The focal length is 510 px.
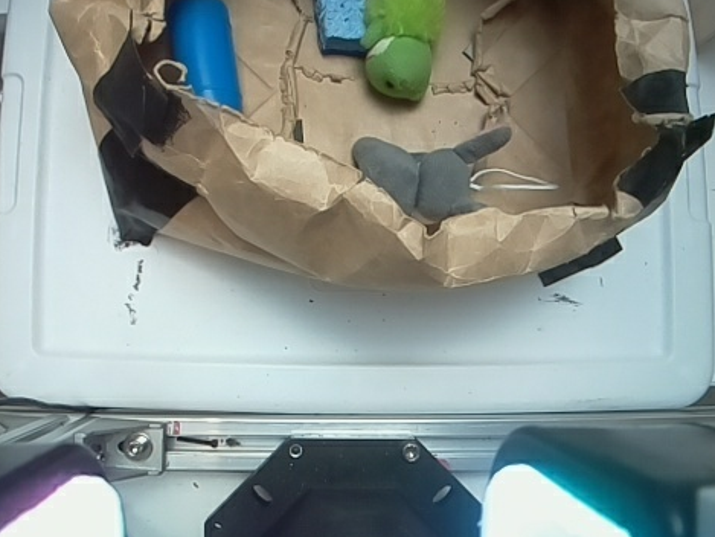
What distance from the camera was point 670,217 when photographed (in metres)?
0.31

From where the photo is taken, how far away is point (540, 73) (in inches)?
11.82

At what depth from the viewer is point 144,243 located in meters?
0.27

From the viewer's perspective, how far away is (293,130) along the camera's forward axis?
10.88 inches

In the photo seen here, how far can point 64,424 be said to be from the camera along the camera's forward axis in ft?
0.83

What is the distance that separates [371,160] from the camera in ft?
0.85

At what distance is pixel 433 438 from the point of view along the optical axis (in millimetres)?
276

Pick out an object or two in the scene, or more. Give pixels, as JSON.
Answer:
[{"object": "white lid", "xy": [323, 334]}]

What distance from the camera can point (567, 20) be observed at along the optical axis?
29.7cm
